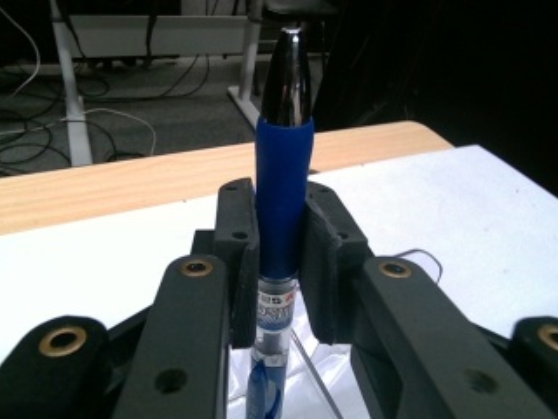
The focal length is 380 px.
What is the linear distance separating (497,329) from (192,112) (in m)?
1.541

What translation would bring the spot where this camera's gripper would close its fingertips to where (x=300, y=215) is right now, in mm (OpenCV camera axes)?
(5, 0, -14)

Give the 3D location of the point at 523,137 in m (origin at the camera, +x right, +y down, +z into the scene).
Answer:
(0.614, -0.182, 1.001)

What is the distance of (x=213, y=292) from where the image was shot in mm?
65

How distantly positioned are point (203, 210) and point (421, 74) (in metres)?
1.104

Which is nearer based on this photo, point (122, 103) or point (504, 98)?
point (504, 98)

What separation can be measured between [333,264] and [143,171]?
0.340 m

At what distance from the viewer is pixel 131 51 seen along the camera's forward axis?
1.364m

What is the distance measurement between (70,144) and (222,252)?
145.7cm

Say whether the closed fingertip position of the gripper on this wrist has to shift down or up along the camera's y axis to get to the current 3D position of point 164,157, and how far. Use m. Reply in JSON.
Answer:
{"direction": "up", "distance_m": 0.058}

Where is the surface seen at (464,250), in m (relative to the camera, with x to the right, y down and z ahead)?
(0.167, 0.037, 0.356)

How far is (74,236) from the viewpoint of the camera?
0.282m

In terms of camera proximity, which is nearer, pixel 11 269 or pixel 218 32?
pixel 11 269

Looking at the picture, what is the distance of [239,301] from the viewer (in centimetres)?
8.0

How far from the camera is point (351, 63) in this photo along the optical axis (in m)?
1.233

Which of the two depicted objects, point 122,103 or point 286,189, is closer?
point 286,189

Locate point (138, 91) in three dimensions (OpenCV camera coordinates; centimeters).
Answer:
(-64.9, -54.4, 169.6)

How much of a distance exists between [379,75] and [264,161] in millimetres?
1251

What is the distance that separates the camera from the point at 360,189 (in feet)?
1.286

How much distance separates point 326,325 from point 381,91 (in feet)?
4.294

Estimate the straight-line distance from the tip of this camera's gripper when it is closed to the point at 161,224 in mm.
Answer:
221

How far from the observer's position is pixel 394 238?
13.76 inches

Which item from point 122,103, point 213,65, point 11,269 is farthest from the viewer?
point 213,65

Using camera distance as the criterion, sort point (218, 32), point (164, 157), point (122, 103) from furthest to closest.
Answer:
point (122, 103) → point (218, 32) → point (164, 157)

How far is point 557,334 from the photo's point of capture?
0.063 m

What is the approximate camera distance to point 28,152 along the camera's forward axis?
1270 mm

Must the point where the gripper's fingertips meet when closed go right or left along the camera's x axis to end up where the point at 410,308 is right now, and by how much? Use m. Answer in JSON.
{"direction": "right", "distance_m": 0.021}
